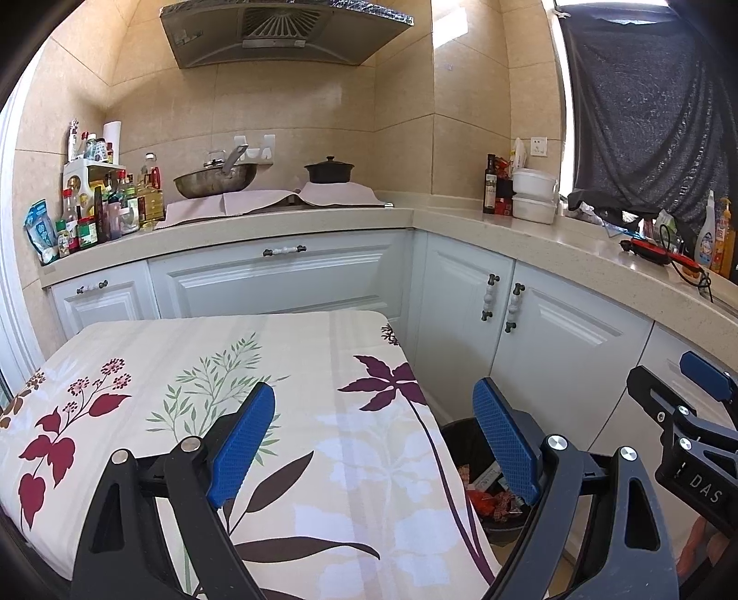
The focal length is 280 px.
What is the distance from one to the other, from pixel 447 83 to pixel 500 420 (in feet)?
3.752

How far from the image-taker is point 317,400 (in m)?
0.327

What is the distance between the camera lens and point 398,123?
1.015 m

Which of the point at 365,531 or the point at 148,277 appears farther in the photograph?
the point at 148,277

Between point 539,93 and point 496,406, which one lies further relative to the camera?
point 539,93

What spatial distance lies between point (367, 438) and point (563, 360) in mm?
451

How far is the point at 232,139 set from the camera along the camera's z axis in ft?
3.128

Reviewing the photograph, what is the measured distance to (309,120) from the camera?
1066 millimetres

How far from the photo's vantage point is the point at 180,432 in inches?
9.74

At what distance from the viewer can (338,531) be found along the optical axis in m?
0.176

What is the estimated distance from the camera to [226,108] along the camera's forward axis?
87.3 centimetres

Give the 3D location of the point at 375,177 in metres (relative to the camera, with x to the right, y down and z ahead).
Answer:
(0.013, -0.643, 1.272)

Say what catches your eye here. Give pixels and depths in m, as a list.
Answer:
- floral cloth [184,369]: 0.353 m

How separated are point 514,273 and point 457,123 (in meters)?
0.684

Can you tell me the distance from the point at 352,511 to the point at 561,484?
0.200 m

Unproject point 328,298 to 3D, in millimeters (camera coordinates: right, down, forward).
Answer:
(-134, -33, 847)

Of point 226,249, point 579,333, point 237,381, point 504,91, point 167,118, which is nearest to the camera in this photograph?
point 237,381

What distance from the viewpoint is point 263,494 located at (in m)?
0.201
